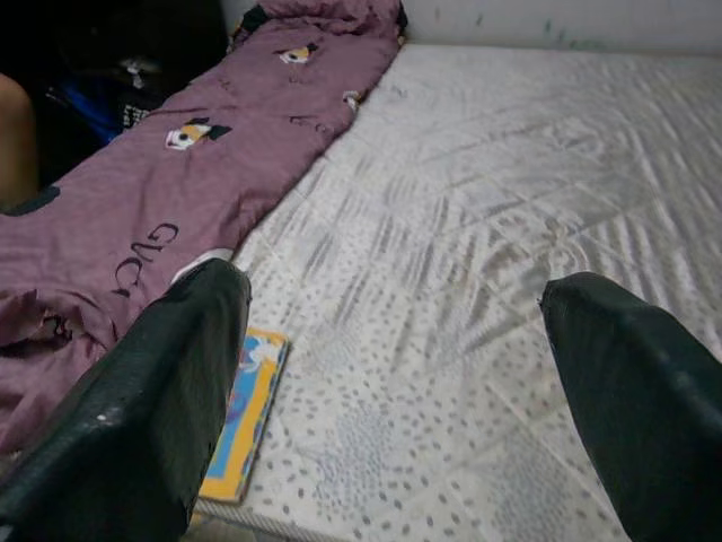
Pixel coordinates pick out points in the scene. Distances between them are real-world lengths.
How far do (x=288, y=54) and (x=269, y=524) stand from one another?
1.15 meters

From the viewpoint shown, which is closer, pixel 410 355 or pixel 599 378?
pixel 599 378

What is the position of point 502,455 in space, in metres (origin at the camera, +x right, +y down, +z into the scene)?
(0.131, 0.176, 0.424)

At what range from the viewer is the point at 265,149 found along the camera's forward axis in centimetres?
84.5

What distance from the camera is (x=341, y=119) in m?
0.94

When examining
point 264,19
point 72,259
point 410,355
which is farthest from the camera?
point 264,19

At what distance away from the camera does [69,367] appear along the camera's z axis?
470 mm

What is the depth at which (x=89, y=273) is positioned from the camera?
1.970 feet

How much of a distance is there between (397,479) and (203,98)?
0.93 m

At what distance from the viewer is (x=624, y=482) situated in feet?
0.24

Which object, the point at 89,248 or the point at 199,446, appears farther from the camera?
the point at 89,248

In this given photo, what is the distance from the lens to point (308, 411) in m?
0.47

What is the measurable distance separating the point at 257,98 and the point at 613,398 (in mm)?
1063

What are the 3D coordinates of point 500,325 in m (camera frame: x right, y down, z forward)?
(0.163, 0.071, 0.539)

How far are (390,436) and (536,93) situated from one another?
905 millimetres

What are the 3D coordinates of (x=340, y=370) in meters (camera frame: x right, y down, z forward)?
(-0.023, 0.115, 0.503)

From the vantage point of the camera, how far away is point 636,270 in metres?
0.60

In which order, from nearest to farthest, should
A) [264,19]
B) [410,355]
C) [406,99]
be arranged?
[410,355] < [406,99] < [264,19]

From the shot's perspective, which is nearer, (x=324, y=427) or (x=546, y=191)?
(x=324, y=427)

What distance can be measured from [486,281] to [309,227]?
27.4 cm

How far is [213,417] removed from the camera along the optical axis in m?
0.08

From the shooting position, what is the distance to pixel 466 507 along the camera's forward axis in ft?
1.28

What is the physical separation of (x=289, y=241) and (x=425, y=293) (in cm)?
22.0
